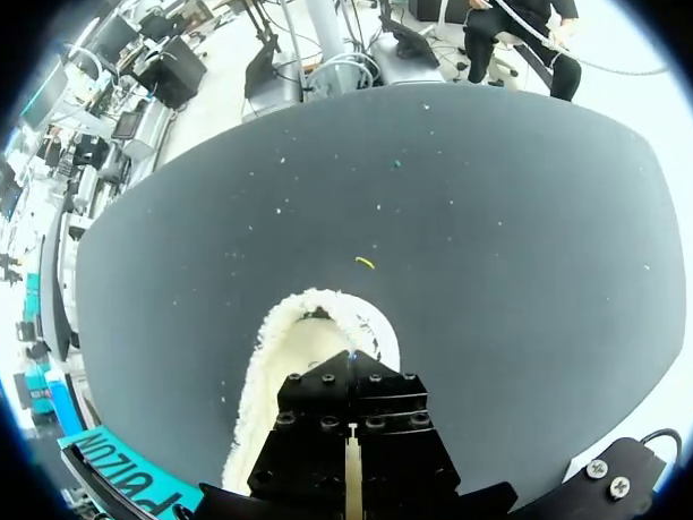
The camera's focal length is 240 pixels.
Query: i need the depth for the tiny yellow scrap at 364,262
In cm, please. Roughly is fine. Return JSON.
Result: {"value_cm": 15}
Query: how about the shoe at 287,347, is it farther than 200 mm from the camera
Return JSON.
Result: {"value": false}
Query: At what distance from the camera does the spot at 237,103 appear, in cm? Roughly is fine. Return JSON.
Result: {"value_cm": 115}
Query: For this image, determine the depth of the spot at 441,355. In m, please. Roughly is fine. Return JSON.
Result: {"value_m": 0.14}
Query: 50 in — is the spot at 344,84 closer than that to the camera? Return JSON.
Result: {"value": true}
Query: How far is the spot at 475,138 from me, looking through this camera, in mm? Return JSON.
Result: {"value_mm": 151}
